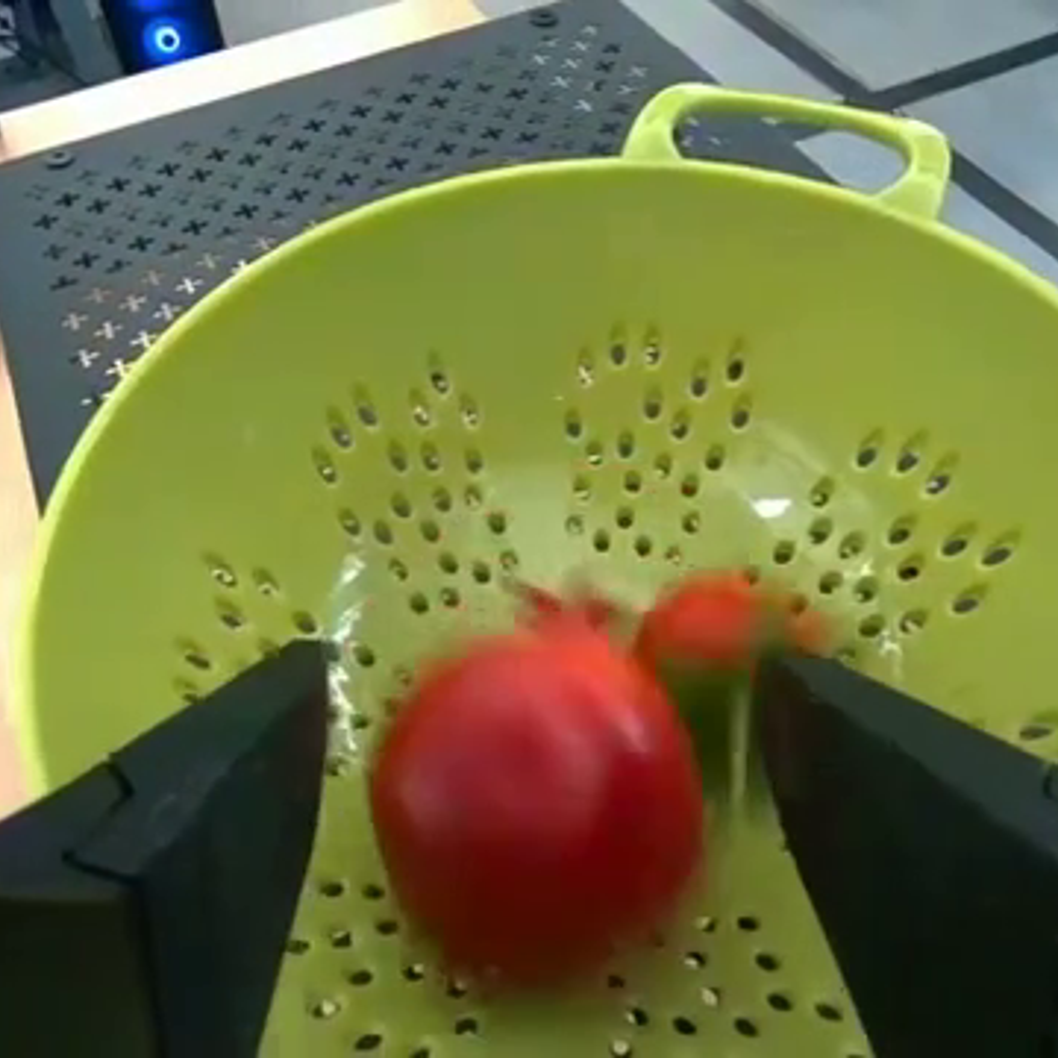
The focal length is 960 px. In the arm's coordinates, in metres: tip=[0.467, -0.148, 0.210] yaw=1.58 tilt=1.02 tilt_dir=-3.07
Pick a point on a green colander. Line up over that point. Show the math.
Green colander: pixel (1056, 559)
Going straight down, the gripper lands at: (554, 730)
Offset right in the image ≈ 0.073 m
Offset up in the image ≈ 0.028 m
Image right, in the arm's axes = (cos(yaw), sin(yaw)) = (cos(1.58), sin(1.58)) = (-0.009, 1.000)
Image up, in the arm's axes = (-sin(yaw), cos(yaw)) = (-1.000, -0.009)
Move = offset right × image right + offset up × image up = 0.073 × (-0.009, 1.000) + 0.028 × (-1.000, -0.009) = (-0.029, 0.073) m
New position = tip + move = (0.467, -0.148) + (-0.029, 0.073) = (0.438, -0.075) m
Distance to move = √((-0.029)² + 0.073²) = 0.079 m
Lined up to begin with (within 0.02 m)? 0.079 ≥ 0.02, so no
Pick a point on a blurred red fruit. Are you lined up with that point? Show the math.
Blurred red fruit: pixel (539, 809)
Going straight down, the gripper lands at: (554, 730)
Offset right in the image ≈ -0.003 m
Offset up in the image ≈ -0.009 m
Image right, in the arm's axes = (cos(yaw), sin(yaw)) = (cos(1.58), sin(1.58)) = (-0.009, 1.000)
Image up, in the arm's axes = (-sin(yaw), cos(yaw)) = (-1.000, -0.009)
Move = offset right × image right + offset up × image up = -0.003 × (-0.009, 1.000) + (-0.009) × (-1.000, -0.009) = (0.009, -0.003) m
New position = tip + move = (0.467, -0.148) + (0.009, -0.003) = (0.476, -0.151) m
Distance to move = √(0.009² + (-0.003)²) = 0.009 m
Lined up (within 0.02 m)? 0.009 < 0.02, so yes
